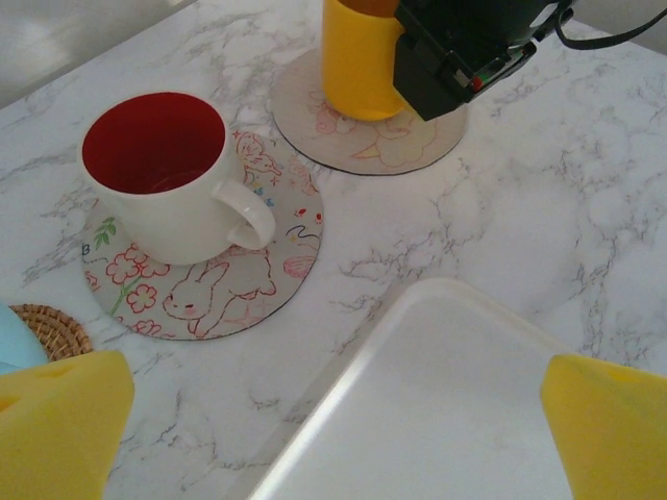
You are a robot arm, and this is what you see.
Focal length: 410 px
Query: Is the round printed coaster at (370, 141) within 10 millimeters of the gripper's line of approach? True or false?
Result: false
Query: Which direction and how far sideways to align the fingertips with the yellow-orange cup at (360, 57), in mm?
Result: right by 15
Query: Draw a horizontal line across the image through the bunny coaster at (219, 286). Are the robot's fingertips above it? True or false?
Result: false
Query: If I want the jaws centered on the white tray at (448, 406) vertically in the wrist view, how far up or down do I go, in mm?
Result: down by 124
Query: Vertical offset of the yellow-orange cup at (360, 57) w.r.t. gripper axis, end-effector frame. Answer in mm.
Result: up by 48
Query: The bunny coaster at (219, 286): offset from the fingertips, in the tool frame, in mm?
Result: left by 79, down by 84, forward by 155
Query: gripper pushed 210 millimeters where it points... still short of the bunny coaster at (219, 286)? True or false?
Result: false
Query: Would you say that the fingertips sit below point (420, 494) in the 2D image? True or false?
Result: false
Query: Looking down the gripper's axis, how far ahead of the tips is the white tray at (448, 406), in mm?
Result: 93
